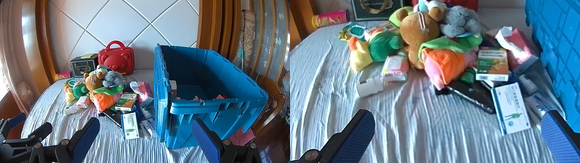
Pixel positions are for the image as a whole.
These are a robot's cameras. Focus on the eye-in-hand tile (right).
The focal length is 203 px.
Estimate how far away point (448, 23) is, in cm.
59.0
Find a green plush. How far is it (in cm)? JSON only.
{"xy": [383, 44], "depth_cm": 60.5}
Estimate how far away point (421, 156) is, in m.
0.403
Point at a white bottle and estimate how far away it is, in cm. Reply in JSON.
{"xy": [369, 87], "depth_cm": 53.5}
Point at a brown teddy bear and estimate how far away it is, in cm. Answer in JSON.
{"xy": [416, 33], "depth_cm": 56.9}
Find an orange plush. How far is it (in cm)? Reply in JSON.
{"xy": [446, 62], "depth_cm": 54.0}
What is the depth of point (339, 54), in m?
0.704
